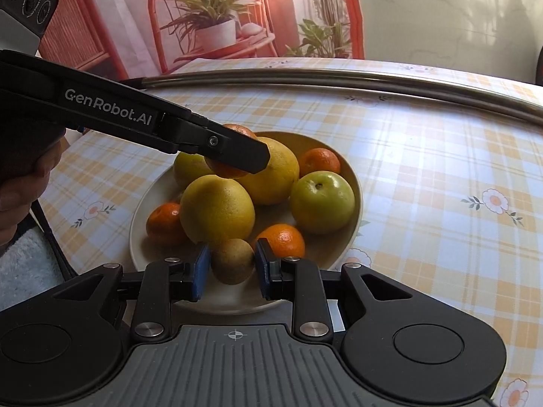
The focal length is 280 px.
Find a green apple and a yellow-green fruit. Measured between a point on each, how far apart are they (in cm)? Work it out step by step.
Green apple: at (323, 201), depth ~ 18.3 cm
Yellow-green fruit: at (217, 208), depth ~ 18.2 cm
Offset in the image plane ~ 7.2 cm
Depth offset = 18.3 - 18.2 = 0.1 cm
Total distance = sqrt(offset in the image plane**2 + depth offset**2) = sqrt(7.2**2 + 0.1**2) = 7.2 cm
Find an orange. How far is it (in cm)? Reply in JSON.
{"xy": [285, 241], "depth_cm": 17.6}
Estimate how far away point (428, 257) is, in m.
0.164
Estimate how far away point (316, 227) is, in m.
0.189
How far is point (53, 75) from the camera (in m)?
0.078
